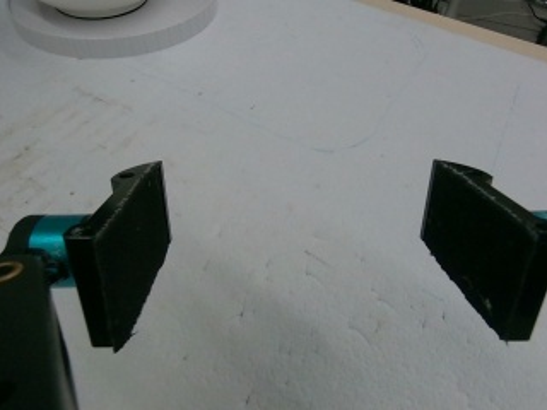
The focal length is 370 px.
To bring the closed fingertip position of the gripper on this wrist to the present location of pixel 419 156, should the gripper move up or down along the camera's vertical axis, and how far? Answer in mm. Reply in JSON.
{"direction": "up", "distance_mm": 35}

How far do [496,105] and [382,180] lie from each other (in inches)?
4.69

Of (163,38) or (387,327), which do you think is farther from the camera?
(163,38)

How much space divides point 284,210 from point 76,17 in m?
0.232

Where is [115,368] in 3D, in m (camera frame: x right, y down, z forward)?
(-0.060, 0.062, 0.140)

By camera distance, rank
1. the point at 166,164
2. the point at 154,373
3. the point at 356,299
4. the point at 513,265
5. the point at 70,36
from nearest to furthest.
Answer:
the point at 513,265, the point at 154,373, the point at 356,299, the point at 166,164, the point at 70,36

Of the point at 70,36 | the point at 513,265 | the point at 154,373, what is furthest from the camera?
the point at 70,36

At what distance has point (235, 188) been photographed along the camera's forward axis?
199mm

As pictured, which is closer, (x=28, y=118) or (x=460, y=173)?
(x=460, y=173)

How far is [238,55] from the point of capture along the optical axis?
0.921ft

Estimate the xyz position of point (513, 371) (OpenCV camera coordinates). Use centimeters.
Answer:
(9.5, 6.6, 14.7)

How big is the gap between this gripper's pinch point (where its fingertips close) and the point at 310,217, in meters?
0.078

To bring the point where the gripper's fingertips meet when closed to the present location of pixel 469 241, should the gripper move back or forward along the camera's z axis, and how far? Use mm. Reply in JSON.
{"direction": "back", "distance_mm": 20}

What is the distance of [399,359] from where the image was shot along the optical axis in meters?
0.148

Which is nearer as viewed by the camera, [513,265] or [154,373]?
[513,265]

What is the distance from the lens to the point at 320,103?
0.248m

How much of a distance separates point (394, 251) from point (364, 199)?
34 millimetres

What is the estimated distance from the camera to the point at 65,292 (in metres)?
0.157

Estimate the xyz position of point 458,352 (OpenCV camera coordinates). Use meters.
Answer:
(0.075, 0.060, 0.151)

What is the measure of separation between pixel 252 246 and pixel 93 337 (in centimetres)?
10.4

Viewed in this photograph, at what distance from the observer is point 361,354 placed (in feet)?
0.487

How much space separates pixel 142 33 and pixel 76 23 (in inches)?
2.12

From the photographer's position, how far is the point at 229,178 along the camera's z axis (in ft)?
0.666

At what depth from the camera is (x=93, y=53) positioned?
268 millimetres

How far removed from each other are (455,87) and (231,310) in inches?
8.87

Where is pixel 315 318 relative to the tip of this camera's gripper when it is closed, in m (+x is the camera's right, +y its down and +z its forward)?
(0.011, 0.041, 0.044)

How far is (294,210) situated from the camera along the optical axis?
191mm
